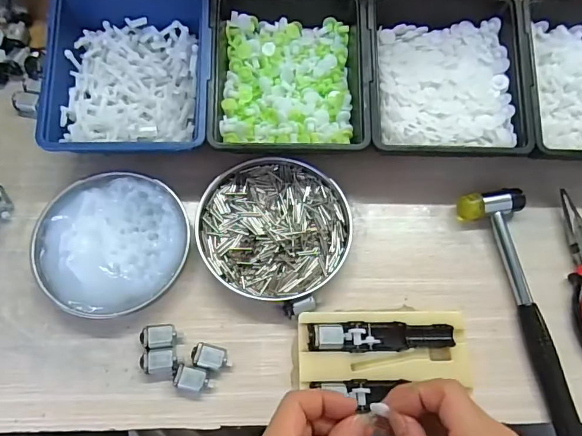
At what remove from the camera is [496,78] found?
42.3 cm

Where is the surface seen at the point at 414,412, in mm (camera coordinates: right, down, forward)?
(80, 127, 280)

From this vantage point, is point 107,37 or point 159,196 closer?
point 159,196

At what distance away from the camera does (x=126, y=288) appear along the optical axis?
0.371 metres

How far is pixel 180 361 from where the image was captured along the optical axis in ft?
1.157

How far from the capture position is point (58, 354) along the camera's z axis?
0.357m

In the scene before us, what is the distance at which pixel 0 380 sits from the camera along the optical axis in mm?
350

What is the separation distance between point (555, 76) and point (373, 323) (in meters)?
0.309

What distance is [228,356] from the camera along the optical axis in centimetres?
36.2

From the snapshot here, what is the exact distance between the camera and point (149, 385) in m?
0.343

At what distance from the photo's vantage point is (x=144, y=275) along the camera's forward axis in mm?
374

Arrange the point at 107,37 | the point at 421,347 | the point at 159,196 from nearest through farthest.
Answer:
the point at 421,347 < the point at 159,196 < the point at 107,37

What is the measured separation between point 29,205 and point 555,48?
1.759ft

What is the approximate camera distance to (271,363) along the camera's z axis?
0.363 metres

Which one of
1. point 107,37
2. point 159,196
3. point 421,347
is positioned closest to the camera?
point 421,347

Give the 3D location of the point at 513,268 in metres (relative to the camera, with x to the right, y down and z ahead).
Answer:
(0.200, 0.046, 0.393)

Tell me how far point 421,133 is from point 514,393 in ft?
0.789

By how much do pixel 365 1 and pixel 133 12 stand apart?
0.228 metres

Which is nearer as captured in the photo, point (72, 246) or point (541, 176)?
point (72, 246)

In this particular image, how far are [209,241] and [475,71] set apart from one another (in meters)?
0.301

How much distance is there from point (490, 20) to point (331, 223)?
0.259m

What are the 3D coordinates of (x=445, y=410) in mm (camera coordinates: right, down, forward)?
(95, 119, 265)
